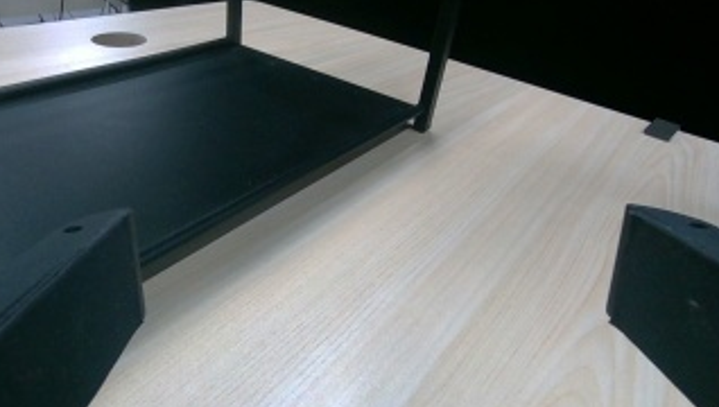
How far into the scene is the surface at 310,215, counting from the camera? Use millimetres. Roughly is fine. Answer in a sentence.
The range from the camera to the surface at 310,215 is 203 mm.
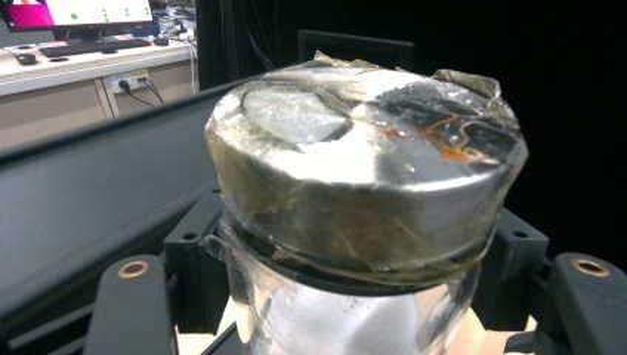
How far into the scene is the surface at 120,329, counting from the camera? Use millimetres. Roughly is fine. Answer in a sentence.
The range from the camera to the surface at 120,329 is 55 mm.
